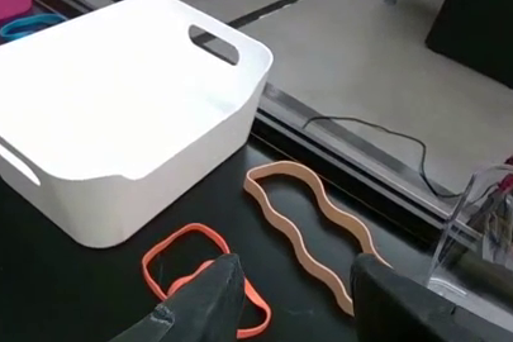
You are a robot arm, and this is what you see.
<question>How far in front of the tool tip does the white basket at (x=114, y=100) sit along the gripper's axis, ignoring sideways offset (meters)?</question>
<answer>0.265 meters.</answer>
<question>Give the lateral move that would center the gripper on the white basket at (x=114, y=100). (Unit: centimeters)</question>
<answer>13.9 centimeters to the left.</answer>
